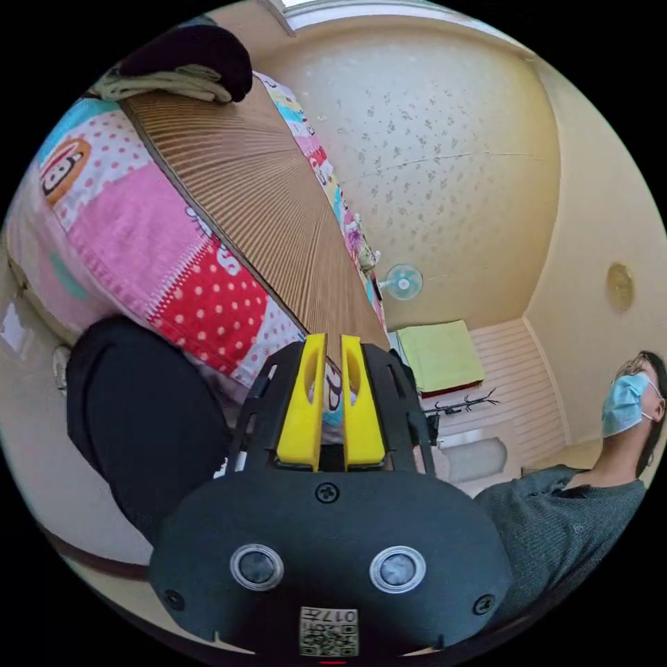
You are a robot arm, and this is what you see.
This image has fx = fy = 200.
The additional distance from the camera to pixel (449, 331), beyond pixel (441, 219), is 1.0 m.
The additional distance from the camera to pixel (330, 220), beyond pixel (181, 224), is 0.6 m.
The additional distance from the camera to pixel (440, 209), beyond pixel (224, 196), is 1.2 m.
